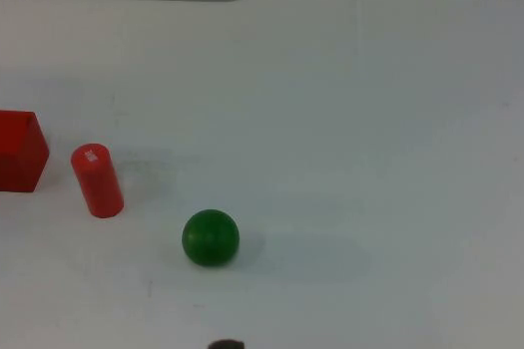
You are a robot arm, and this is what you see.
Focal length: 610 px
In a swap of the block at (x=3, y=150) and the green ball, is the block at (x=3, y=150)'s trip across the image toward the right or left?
right
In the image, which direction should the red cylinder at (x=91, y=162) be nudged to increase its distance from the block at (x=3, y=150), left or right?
right
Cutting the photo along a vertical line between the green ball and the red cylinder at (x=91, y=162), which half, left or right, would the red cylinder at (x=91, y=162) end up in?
left
